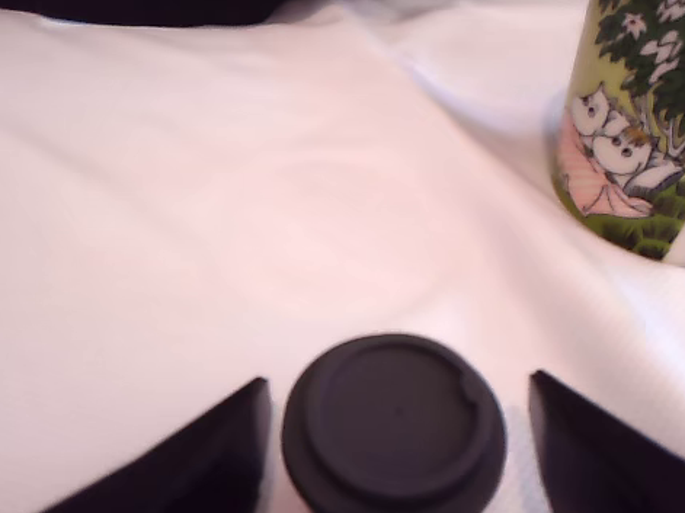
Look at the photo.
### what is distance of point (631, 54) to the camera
16.3 centimeters

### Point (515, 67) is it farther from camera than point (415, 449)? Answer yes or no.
yes

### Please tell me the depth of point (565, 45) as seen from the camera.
29.8 centimeters

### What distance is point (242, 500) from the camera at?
11.5 centimeters

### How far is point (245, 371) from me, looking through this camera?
16.0 centimeters

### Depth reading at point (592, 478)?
10.1 centimeters

